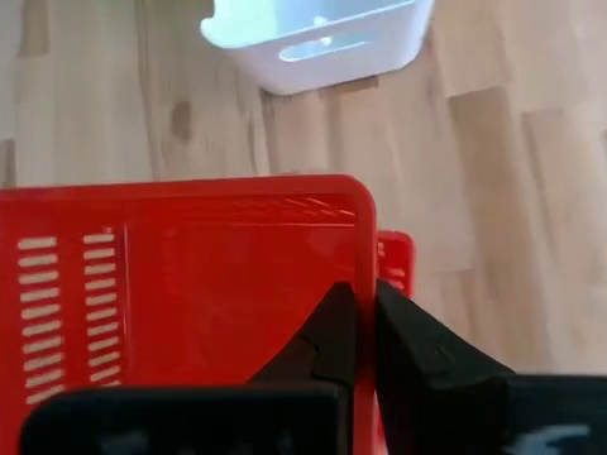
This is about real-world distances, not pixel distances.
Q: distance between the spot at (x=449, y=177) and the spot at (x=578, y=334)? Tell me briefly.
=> 13 cm or so.
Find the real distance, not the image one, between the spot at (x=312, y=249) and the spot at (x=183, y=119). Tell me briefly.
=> Around 21 cm.
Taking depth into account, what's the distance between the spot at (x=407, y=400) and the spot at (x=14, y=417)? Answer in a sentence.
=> That's roughly 15 cm.
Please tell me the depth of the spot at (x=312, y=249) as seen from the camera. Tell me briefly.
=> Around 16 cm.
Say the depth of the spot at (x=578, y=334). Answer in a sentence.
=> The camera is 24 cm from the spot at (x=578, y=334).
